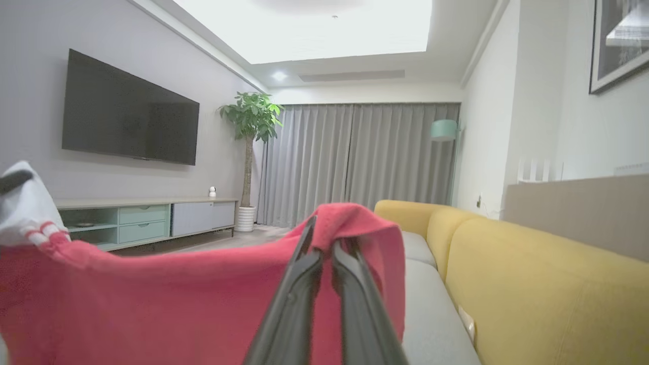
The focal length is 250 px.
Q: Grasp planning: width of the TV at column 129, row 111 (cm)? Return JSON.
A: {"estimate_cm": 70}
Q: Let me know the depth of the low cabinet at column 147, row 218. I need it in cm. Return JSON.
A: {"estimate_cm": 211}
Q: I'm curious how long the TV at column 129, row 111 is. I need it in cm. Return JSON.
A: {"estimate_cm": 119}
